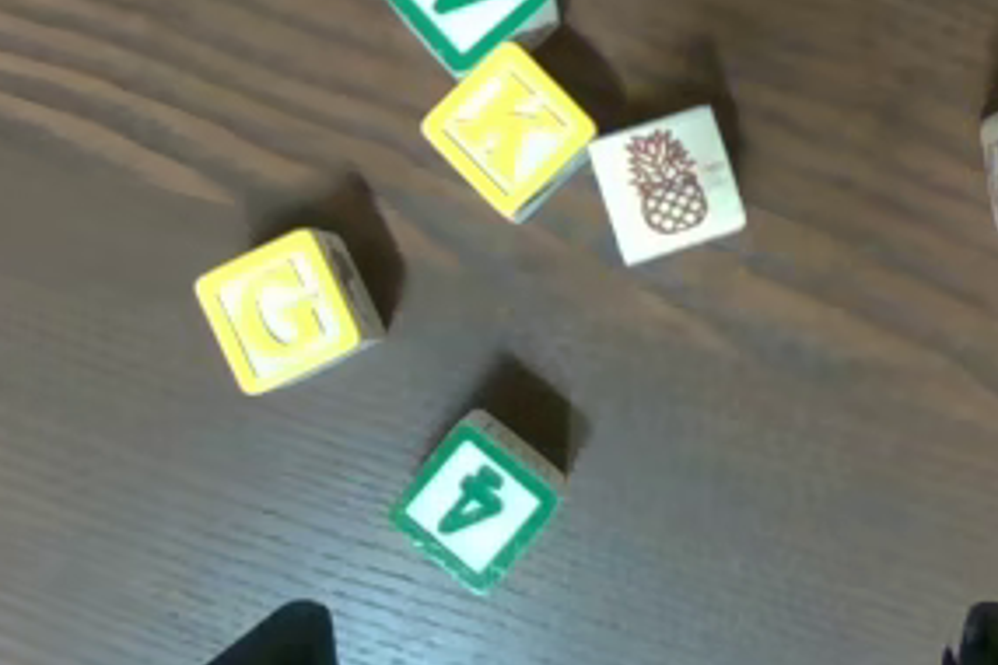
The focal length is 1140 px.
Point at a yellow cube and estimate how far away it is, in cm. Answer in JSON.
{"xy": [506, 127], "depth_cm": 26.4}
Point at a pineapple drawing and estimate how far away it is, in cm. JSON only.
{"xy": [663, 166], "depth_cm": 26.4}
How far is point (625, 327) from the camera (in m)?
0.294
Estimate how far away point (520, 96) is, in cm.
26.5
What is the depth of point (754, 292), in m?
0.294
